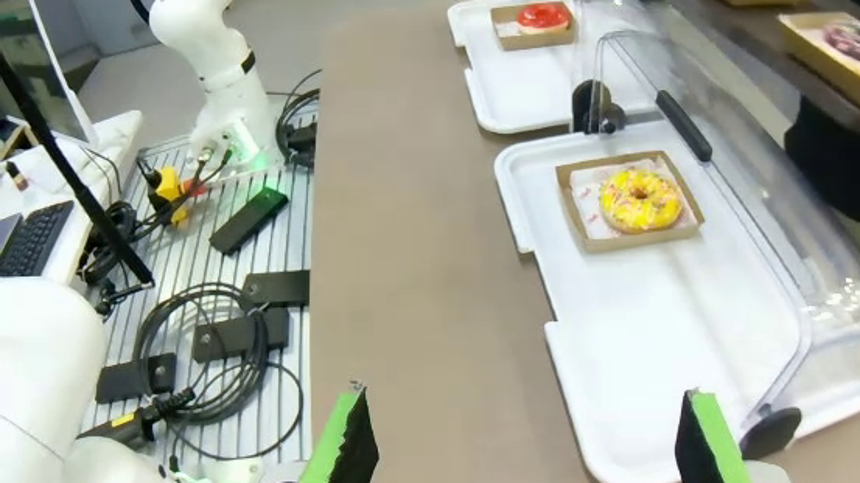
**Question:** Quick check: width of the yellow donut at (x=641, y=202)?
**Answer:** About 9.1 centimeters

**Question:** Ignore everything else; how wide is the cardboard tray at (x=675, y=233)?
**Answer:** About 14.9 centimeters

